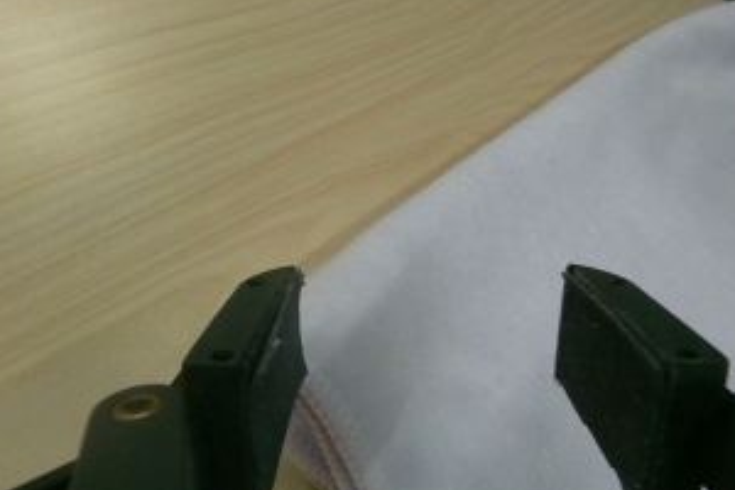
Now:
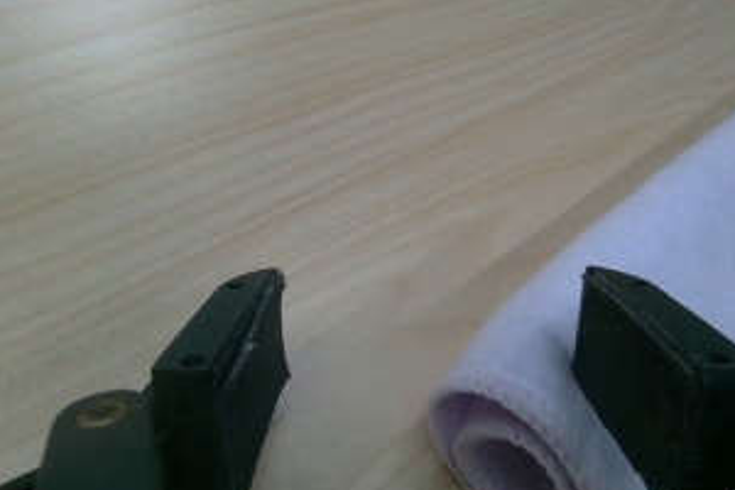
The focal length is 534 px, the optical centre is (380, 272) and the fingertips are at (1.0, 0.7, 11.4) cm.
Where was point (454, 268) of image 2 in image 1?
[270, 264]
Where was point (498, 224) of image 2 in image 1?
[314, 223]
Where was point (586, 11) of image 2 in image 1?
[413, 36]
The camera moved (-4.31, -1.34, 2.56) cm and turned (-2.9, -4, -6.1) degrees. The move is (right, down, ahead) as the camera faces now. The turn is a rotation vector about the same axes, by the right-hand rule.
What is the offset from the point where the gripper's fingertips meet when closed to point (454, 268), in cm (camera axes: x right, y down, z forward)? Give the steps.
Same point in image 1: (270, 264)
Lens distortion: small
Without the rotation = (270, 264) rotated by (2.9, 4, 6.1) degrees = (311, 228)
Disparity in x = 311 - 454 = -143 px
Pixels from centre = 311 - 380 = -69 px
Depth = (focal length × move right - pixels from centre × move ahead) / disparity = (534 × (-4.31) - (-69) × 2.56) / (-143) = (-2301.54 - (-176.64)) / (-143) = -2124.9 / (-143) = 14.9 cm
Right of the camera = (x - centre x) × depth / focal length = (454 - 380) × 14.9 / 534 = 2.1 cm
Down from the camera = (y - centre y) × depth / focal length = (268 - 272) × 14.9 / 534 = -0.1 cm
Offset = (right, down, depth) - fingertips = (2.1, -0.1, 14.9) - (1.0, 0.7, 11.4) = (1.1, -0.8, 3.5) cm
Between the fingers? no
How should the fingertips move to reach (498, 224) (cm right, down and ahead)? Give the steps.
Same point in image 1: (314, 223)
Lens distortion: small
Without the rotation = (314, 223) rotated by (2.9, 4, 6.1) degrees = (358, 191)
Disparity in x = 358 - 498 = -140 px
Pixels from centre = 358 - 380 = -22 px
Depth = (focal length × move right - pixels from centre × move ahead) / disparity = (534 × (-4.31) - (-22) × 2.56) / (-140) = (-2301.54 - (-56.32)) / (-140) = -2245.22 / (-140) = 16.0 cm
Right of the camera = (x - centre x) × depth / focal length = (498 - 380) × 16.0 / 534 = 3.5 cm
Down from the camera = (y - centre y) × depth / focal length = (224 - 272) × 16.0 / 534 = -1.4 cm
Offset = (right, down, depth) - fingertips = (3.5, -1.4, 16.0) - (1.0, 0.7, 11.4) = (2.5, -2.1, 4.6) cm
Between the fingers? no
